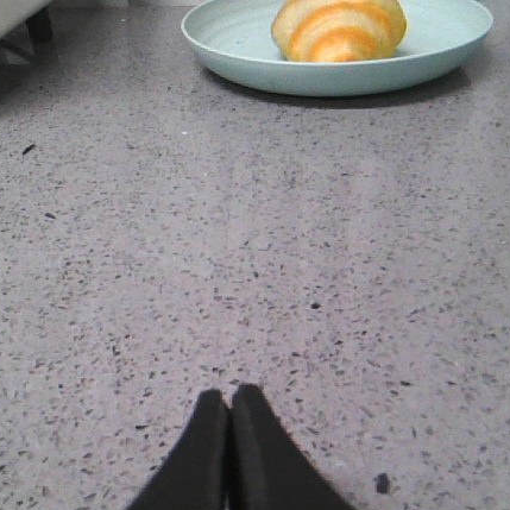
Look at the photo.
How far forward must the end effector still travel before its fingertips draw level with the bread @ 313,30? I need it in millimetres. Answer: 282
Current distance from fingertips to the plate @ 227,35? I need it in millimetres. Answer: 388
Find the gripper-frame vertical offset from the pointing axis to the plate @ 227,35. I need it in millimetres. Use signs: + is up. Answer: +84
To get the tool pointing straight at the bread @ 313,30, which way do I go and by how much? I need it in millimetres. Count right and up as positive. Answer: (+51, +84)
